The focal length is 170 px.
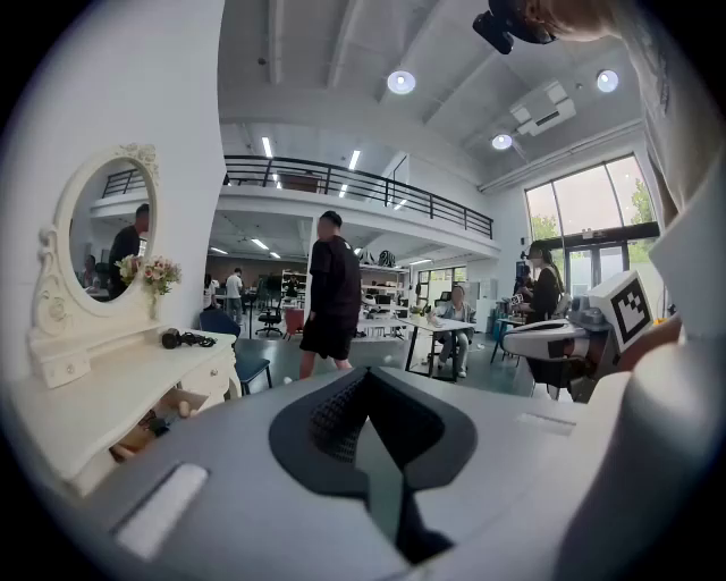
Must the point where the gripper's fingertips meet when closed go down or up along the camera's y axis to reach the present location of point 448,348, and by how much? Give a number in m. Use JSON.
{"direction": "down", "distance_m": 0.738}

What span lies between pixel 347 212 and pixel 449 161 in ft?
11.641

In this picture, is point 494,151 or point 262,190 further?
point 494,151

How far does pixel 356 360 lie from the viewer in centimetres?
247.1

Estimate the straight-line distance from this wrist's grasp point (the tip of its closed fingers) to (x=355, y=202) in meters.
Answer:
3.318

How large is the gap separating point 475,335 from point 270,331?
204.81 inches

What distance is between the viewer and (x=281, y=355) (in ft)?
7.516

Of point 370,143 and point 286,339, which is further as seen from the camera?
point 370,143

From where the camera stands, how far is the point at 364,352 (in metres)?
2.834

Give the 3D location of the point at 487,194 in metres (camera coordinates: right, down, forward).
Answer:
(3.981, -3.033, 4.496)

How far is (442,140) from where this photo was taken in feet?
11.658

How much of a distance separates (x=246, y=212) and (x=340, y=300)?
2.857 m

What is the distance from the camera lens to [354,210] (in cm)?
303.0

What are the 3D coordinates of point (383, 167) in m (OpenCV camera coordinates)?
(0.566, -3.554, 4.452)

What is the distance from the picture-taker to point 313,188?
9.834 feet

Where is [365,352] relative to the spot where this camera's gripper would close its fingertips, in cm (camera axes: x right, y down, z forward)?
(1.0, 105.8, 272.8)

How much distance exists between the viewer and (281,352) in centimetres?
243.4

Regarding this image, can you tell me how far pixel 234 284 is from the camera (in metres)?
3.700

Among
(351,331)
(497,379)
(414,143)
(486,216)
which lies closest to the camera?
(351,331)

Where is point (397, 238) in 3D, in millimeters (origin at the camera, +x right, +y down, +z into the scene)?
(806, -1201, 4093)

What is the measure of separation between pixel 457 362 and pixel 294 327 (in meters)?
3.047

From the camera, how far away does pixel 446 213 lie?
12.850 feet

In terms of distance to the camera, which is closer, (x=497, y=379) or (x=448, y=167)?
(x=497, y=379)

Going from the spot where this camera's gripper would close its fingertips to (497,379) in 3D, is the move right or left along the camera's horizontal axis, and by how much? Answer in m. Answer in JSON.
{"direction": "right", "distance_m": 1.653}

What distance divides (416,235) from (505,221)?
3177 millimetres

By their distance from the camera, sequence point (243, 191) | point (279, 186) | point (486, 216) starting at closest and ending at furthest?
point (243, 191)
point (279, 186)
point (486, 216)

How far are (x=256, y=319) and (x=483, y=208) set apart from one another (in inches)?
286.80
